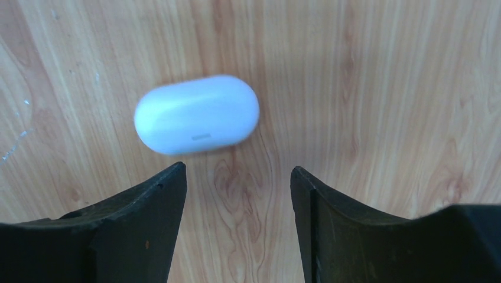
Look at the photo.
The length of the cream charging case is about 6.7 cm.
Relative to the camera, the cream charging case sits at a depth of 13.0 cm.
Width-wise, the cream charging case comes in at 3.8 cm.
